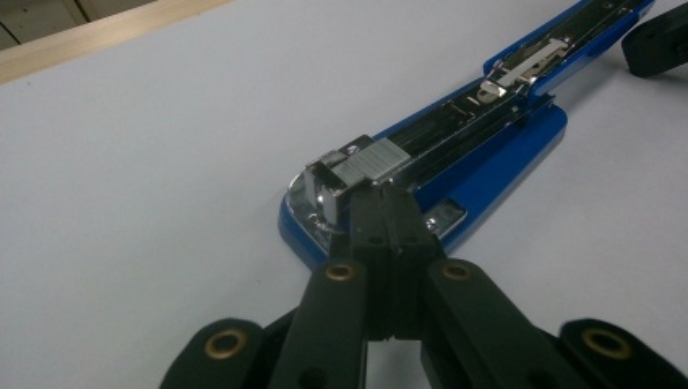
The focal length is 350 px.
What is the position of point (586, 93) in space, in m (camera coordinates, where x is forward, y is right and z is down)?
(0.185, 0.129, -0.053)

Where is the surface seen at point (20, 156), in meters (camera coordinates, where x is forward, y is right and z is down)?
(0.163, -0.151, -0.018)

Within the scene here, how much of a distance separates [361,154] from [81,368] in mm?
107

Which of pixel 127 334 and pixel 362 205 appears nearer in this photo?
pixel 362 205

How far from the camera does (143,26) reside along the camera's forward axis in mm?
282

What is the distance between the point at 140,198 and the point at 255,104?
0.239ft

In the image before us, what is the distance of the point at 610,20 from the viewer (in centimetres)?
16.2

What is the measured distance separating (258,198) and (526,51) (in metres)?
0.132

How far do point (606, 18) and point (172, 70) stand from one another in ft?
0.742

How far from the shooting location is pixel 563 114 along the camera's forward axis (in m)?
0.158

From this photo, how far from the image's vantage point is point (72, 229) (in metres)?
0.137

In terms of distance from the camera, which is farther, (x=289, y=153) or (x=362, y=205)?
(x=289, y=153)

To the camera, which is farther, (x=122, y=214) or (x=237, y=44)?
(x=237, y=44)

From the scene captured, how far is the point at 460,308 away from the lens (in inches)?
2.37

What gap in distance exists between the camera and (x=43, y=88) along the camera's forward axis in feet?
0.643

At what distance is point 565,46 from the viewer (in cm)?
15.3

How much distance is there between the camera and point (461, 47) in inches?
8.41

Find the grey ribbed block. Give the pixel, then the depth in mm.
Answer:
[370, 159], 103 mm
